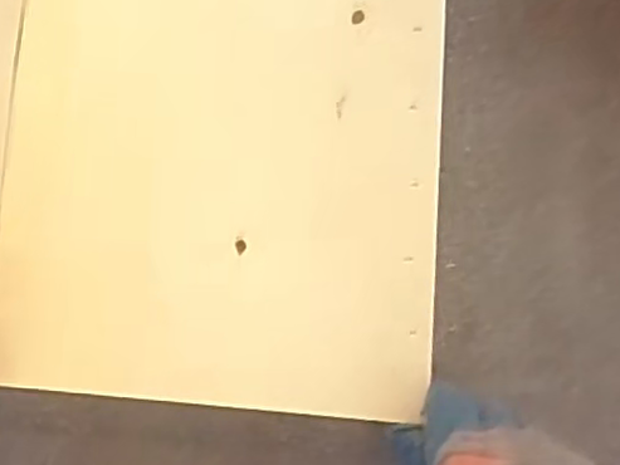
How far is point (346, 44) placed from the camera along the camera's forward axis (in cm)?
49.6

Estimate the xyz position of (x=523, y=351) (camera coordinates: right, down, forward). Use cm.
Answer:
(12.8, 7.3, 52.0)

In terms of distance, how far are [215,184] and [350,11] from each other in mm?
138

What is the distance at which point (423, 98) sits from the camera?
50.3cm

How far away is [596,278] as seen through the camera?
0.53 m

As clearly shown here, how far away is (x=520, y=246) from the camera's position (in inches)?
20.82

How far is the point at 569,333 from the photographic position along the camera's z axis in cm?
52.8

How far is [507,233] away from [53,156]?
0.948 ft

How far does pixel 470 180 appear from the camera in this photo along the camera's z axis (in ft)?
1.73

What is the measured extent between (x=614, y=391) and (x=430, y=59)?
9.28 inches

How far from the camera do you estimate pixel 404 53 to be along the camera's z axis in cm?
50.3

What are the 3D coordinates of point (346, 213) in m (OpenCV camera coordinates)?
(0.020, -0.012, 0.486)

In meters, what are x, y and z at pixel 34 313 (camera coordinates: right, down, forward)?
(-0.161, 0.048, 0.444)

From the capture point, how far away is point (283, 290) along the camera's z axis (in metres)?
0.48

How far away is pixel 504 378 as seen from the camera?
51.2 cm

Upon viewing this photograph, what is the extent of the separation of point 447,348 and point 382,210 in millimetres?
96

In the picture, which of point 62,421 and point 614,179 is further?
point 614,179

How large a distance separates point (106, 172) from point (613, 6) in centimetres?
36.1
